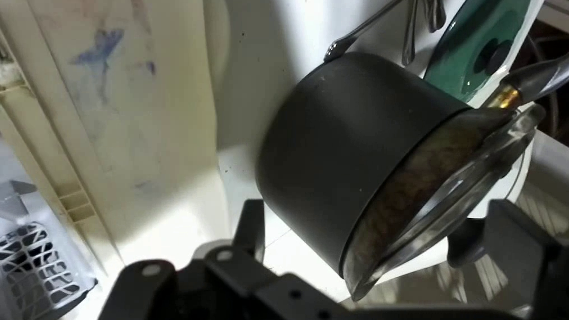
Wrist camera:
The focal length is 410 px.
What depth does the camera see the dark cylindrical pot @ (x=352, y=143) at?
a: 731 millimeters b: 197 millimeters c: 305 millimeters d: 472 millimeters
c

What's the distance to the surface at (x=433, y=95) from the camera position?
a: 615 millimeters b: 310 millimeters c: 79 millimeters d: 156 millimeters
b

which of the surface at (x=551, y=314) and the surface at (x=510, y=100) does the camera see from farther away
a: the surface at (x=510, y=100) b: the surface at (x=551, y=314)
a

Quick one: depth of the surface at (x=98, y=129)?
a: 60 millimeters b: 233 millimeters c: 30 millimeters d: 118 millimeters
b

depth of the surface at (x=402, y=58)
a: 434 millimeters b: 675 millimeters
a

